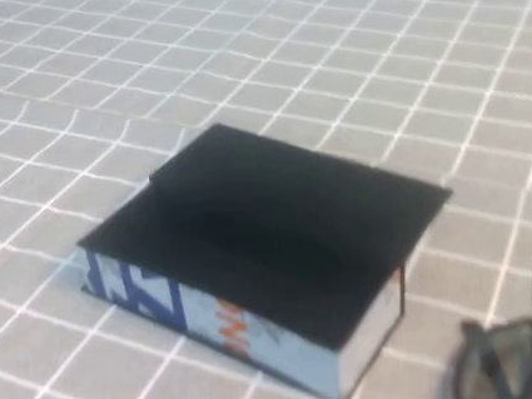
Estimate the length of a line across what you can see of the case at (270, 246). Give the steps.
Physical size ≈ 17.0 cm
Edge pixels: (138, 192), (404, 301)
Size in the image = √((404 - 138)² + (301 - 192)²) = 287 px
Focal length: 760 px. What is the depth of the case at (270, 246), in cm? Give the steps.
Distance from the camera = focal length × physical size / size in the image = 760 × 17.0 / 287 = 45.0 cm
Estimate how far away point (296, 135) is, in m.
0.572
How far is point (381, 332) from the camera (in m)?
0.385
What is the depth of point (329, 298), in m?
0.369
